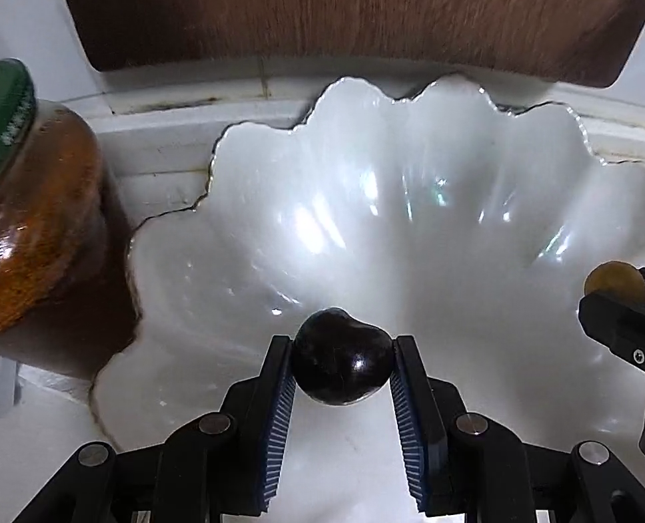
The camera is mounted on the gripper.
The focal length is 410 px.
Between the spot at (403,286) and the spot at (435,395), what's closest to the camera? the spot at (435,395)
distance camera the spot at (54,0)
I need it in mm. 151 millimeters
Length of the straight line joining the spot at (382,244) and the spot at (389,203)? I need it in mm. 23 millimeters
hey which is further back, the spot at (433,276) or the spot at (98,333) the spot at (433,276)
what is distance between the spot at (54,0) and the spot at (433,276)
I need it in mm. 258 millimeters
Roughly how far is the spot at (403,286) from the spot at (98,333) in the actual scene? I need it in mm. 147 millimeters
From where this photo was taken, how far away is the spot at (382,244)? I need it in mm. 214 millimeters
